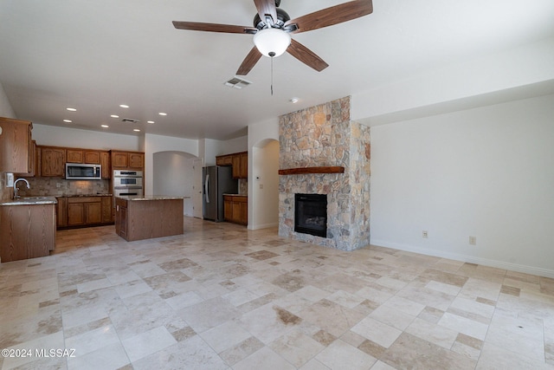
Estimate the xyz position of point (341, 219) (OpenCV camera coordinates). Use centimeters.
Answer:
(117, 63, 452)

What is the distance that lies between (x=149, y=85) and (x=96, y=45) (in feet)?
3.65

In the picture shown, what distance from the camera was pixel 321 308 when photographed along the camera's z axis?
2.43 m

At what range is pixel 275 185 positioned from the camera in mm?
7188

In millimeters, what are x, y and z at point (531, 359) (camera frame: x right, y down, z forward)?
(1799, 1228, 1761)

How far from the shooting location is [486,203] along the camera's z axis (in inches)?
146

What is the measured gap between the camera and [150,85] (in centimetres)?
391

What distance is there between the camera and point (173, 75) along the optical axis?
357cm

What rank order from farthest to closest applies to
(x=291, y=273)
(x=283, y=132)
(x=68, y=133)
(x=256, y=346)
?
(x=68, y=133) → (x=283, y=132) → (x=291, y=273) → (x=256, y=346)

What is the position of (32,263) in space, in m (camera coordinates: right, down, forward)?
(-3.64, 1.17, 3.71)

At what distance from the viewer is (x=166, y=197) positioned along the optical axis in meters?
5.46

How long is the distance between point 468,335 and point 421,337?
0.40 m

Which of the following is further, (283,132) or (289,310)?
(283,132)

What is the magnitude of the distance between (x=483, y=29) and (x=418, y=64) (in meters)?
0.76

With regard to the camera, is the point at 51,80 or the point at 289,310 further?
the point at 51,80

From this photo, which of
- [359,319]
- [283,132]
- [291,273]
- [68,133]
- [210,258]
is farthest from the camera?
[68,133]

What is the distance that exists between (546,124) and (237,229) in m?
6.06

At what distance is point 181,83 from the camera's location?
3.85 metres

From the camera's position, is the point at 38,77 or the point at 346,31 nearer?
the point at 346,31

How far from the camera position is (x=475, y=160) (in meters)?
3.79

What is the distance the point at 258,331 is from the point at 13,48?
404 cm

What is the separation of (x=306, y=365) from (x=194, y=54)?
3286 mm

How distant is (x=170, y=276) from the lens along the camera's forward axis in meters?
3.20
